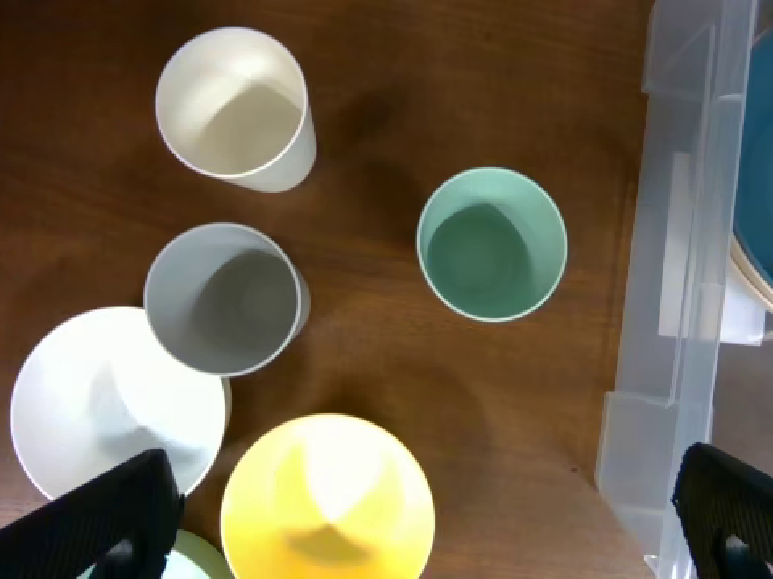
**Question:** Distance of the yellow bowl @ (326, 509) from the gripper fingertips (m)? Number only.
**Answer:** 0.272

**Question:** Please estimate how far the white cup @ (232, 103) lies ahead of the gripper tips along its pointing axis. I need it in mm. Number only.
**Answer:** 266

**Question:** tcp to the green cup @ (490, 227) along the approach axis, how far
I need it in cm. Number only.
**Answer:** 25.0

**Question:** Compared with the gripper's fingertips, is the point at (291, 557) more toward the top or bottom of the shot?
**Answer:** bottom

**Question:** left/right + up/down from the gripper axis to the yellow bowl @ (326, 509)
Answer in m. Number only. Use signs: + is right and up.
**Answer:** [-0.069, -0.202]

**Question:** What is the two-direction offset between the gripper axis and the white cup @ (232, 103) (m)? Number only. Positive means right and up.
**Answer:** [-0.123, 0.035]

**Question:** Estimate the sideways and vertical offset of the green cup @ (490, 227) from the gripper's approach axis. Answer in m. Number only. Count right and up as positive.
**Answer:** [0.037, -0.040]

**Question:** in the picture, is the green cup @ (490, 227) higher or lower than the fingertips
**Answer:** higher

